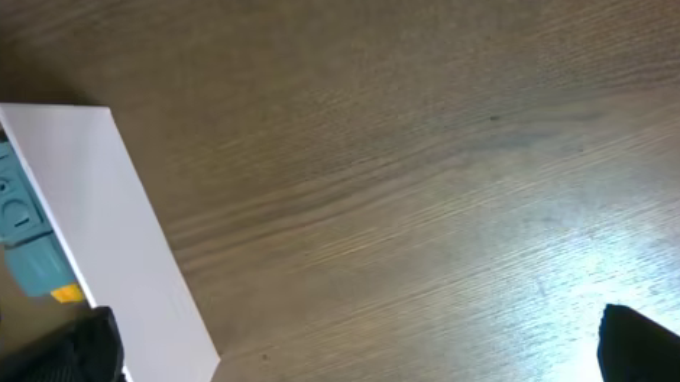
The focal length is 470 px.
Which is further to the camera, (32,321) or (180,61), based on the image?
(32,321)

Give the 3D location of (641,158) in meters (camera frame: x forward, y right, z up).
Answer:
(0.319, 0.209, 0.023)

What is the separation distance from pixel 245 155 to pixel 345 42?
9.8 centimetres

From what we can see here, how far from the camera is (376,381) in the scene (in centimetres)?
33.7

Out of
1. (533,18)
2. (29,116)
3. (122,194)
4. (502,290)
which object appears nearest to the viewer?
(29,116)

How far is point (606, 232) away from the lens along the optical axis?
327mm

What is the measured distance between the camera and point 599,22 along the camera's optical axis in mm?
303

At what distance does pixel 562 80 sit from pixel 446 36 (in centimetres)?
8.4

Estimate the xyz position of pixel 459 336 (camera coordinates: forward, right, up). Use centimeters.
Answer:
(33.4, 8.4, -10.2)

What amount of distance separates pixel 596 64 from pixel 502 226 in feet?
0.415

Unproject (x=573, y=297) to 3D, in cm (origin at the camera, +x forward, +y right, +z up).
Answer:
(33.3, 16.5, -7.5)

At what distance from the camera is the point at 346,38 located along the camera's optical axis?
0.298m

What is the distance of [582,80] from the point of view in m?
0.309

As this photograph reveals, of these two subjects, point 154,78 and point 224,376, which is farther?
point 224,376

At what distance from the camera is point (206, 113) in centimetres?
30.3

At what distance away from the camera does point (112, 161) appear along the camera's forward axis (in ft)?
0.925

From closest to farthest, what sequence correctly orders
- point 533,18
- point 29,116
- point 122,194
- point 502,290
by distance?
point 29,116, point 122,194, point 533,18, point 502,290

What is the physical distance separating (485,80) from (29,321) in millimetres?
343

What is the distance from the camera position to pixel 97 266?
23.1cm

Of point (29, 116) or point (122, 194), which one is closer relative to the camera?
point (29, 116)

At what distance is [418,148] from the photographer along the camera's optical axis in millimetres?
312

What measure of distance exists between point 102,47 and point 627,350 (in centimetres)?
31.5

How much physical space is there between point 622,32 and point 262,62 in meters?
0.242
